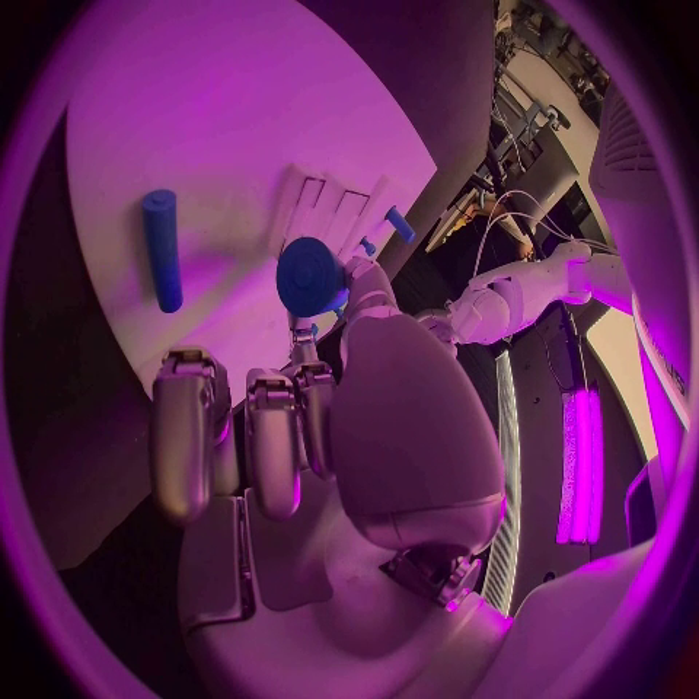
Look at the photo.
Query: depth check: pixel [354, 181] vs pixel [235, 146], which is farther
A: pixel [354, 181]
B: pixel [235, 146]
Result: A
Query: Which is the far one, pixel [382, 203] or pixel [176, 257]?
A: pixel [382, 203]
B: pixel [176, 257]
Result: A
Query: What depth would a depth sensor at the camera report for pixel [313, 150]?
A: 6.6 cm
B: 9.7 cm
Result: B
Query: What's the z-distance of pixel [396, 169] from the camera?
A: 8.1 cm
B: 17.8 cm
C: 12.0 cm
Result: B
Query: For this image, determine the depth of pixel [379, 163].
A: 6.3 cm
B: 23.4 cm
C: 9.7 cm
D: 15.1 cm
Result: D
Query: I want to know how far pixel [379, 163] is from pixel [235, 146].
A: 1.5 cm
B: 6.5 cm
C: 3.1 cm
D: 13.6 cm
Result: D
